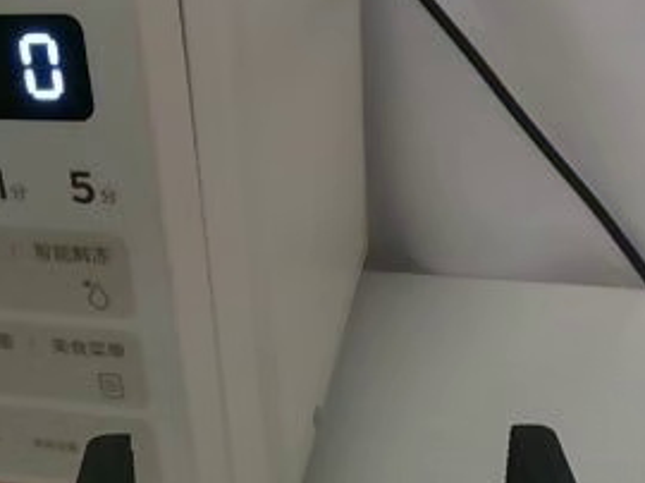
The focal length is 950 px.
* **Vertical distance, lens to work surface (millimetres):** 280
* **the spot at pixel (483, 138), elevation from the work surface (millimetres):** 81
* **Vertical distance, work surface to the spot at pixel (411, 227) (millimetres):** 24
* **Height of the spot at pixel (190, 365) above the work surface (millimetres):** 143
